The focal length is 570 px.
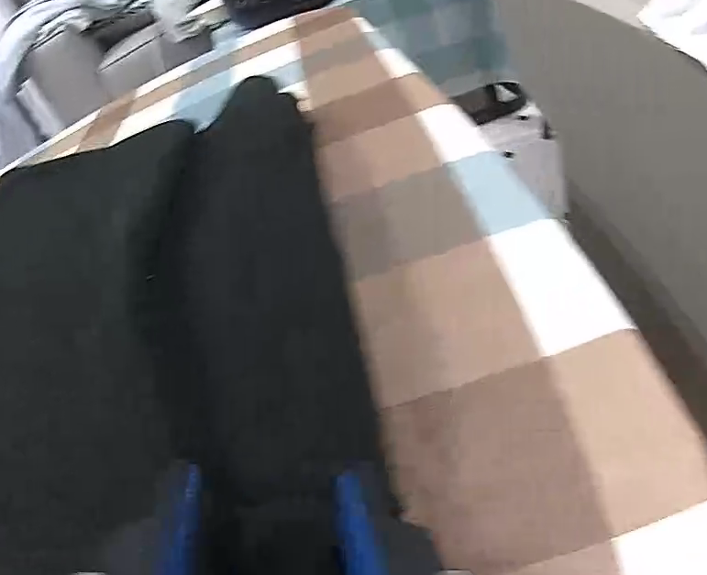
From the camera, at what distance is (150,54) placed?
1583 mm

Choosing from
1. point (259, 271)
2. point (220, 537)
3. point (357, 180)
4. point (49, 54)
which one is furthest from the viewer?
point (49, 54)

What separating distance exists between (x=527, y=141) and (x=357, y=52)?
78.4 cm

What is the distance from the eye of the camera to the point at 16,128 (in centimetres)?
179.0

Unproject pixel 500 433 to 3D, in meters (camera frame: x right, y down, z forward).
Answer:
(0.042, 0.040, 0.151)

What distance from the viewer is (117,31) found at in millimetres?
1683

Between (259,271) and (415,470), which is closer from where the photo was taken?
(415,470)

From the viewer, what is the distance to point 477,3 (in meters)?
0.979

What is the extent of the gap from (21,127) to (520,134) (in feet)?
5.753

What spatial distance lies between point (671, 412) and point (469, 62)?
106.4cm

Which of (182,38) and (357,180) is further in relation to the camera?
(182,38)

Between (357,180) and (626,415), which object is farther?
(357,180)

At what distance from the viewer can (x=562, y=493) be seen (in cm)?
13.1

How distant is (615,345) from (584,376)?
0.016 metres

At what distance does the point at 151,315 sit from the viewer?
0.202 metres

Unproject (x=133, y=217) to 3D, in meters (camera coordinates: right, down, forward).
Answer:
(-0.103, -0.035, 0.250)

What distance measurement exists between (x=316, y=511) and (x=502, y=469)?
0.168 ft

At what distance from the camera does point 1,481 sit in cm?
16.6

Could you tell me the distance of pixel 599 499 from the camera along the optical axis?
12.7 centimetres

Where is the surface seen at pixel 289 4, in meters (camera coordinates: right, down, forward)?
(-0.104, -0.547, 0.974)

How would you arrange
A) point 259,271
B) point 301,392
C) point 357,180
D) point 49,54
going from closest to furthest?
point 301,392 → point 259,271 → point 357,180 → point 49,54

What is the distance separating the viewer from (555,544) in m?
0.122

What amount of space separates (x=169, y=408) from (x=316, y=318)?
57 millimetres
